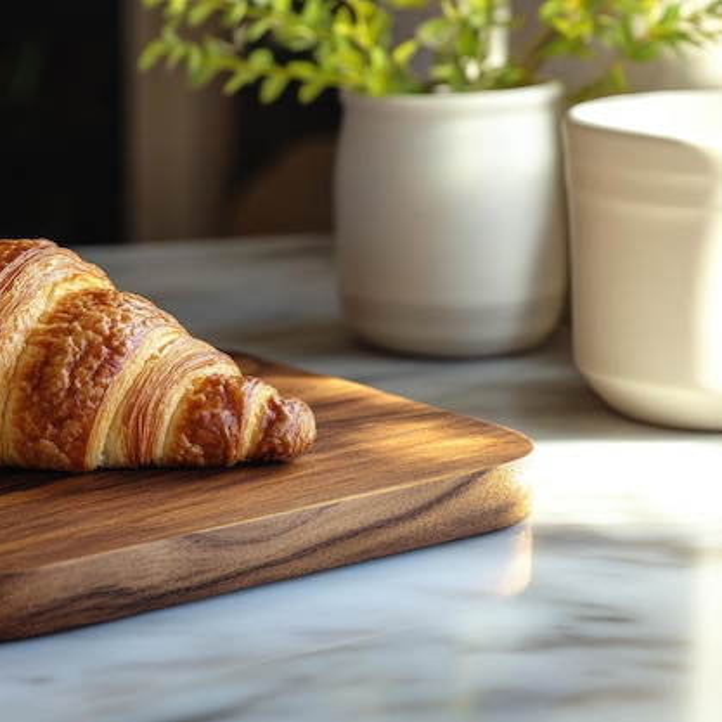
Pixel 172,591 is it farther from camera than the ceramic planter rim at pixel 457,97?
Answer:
No
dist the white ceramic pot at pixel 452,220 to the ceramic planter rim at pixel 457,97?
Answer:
0.047 m
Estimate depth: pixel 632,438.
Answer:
0.937 m
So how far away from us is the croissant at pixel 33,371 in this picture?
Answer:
0.836 m
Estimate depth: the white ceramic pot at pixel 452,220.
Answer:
1.021 m
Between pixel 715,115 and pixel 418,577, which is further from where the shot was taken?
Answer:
Pixel 715,115
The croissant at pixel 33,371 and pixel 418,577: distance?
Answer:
0.136 m
